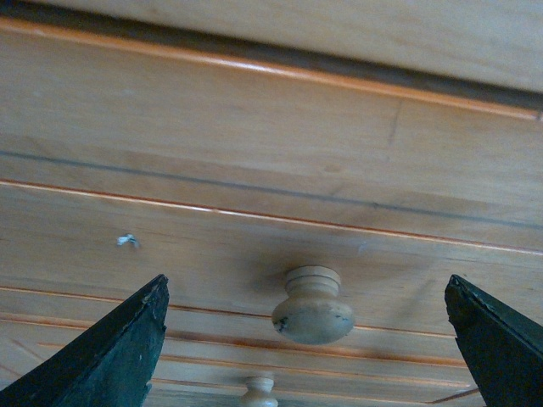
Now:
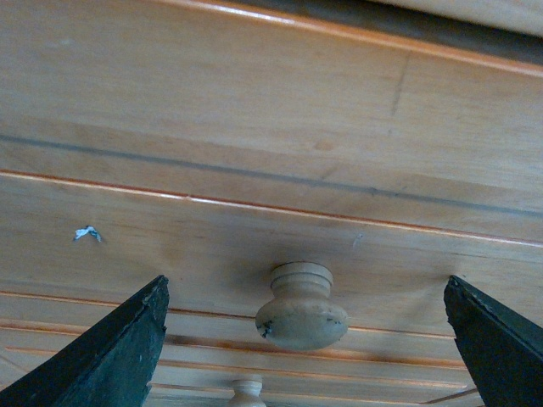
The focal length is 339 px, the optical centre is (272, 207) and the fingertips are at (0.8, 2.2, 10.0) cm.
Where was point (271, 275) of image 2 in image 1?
[286, 277]
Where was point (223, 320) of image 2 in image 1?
[240, 318]
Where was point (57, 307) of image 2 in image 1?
[91, 305]
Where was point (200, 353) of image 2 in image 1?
[217, 350]
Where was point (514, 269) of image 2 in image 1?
[504, 272]
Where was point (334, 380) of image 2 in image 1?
[342, 378]
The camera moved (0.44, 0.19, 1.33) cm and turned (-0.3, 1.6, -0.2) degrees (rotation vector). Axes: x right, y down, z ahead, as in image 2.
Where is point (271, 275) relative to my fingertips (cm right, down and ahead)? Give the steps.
In image 1: (286, 277)
Lens distortion: small
Without the rotation = (286, 277) rotated by (0.3, -1.6, 0.2) degrees = (276, 275)
Shift in x = 276 - 271 = 5 px, too small to triangulate
Depth: about 9.8 cm
Right of the camera = (x - centre x) * depth / focal length = (271 - 272) * 9.8 / 339 = 0.0 cm
Down from the camera = (y - centre y) * depth / focal length = (275 - 207) * 9.8 / 339 = 2.0 cm
Offset = (right, down, depth) - fingertips = (0.0, 2.0, 9.8) - (0.8, 2.2, 10.0) = (-0.8, -0.2, -0.2) cm
If I closed now, would that point be between the fingertips? yes
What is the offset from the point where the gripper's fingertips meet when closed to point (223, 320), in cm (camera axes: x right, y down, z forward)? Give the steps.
In image 1: (240, 318)
Lens distortion: small
Without the rotation = (240, 318) rotated by (0.3, -1.6, 0.2) degrees = (230, 316)
Shift in x = 230 - 223 = 7 px, too small to triangulate
Depth: about 13.3 cm
Right of the camera = (x - centre x) * depth / focal length = (223 - 272) * 13.3 / 339 = -1.9 cm
Down from the camera = (y - centre y) * depth / focal length = (320 - 207) * 13.3 / 339 = 4.4 cm
Offset = (right, down, depth) - fingertips = (-1.9, 4.4, 13.3) - (0.8, 2.2, 10.0) = (-2.7, 2.2, 3.3) cm
If I closed now, would that point be between the fingertips? no
